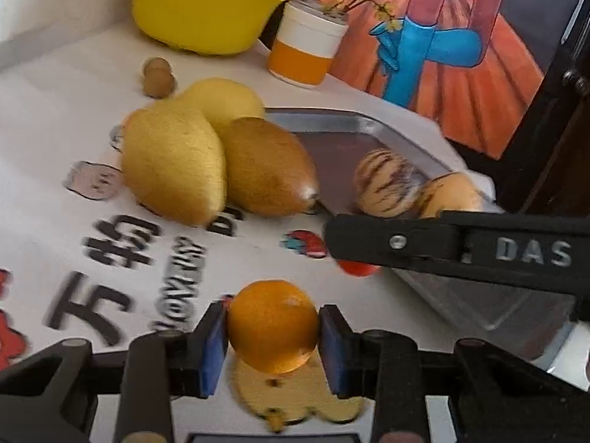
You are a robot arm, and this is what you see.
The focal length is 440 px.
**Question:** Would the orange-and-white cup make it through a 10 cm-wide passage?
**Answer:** Yes.

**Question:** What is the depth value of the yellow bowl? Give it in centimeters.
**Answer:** About 43.6 cm.

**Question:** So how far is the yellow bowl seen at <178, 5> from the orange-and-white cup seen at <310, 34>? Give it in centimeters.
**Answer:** About 15.9 cm.

